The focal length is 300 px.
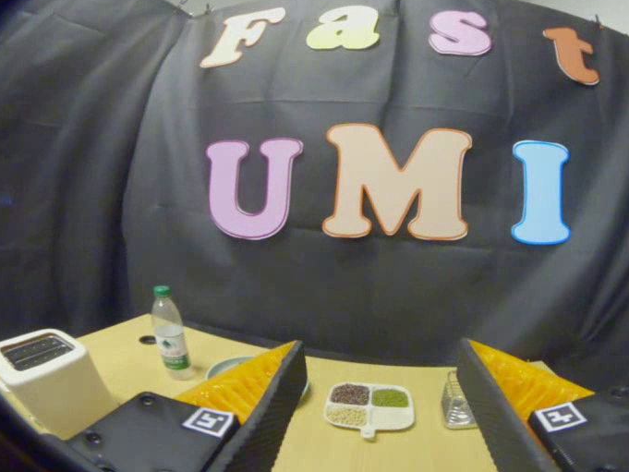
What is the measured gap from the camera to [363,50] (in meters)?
0.572

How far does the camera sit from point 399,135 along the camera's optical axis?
0.584 metres

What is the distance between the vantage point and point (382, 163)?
0.603 m

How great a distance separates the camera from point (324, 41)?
0.600 meters

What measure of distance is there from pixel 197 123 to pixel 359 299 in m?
0.679

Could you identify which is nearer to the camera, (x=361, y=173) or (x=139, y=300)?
(x=361, y=173)

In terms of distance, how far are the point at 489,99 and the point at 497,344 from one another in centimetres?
65.8

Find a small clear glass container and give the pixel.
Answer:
[456,405]

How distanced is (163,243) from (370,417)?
29.59 inches

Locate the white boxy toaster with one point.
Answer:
[49, 377]

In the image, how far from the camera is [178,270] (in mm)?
830

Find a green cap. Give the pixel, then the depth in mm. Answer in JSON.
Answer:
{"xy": [163, 291], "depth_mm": 507}

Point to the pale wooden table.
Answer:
(388,465)

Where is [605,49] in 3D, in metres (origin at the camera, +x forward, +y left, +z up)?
(0.363, -0.751, 0.614)

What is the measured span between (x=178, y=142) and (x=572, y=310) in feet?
3.794

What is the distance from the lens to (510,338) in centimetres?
56.9

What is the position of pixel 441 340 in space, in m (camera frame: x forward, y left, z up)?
(0.633, -0.286, -0.290)

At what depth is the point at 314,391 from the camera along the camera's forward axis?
20.91 inches

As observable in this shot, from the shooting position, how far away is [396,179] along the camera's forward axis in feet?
1.968

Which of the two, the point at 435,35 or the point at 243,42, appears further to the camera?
the point at 243,42

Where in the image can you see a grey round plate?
(228,365)
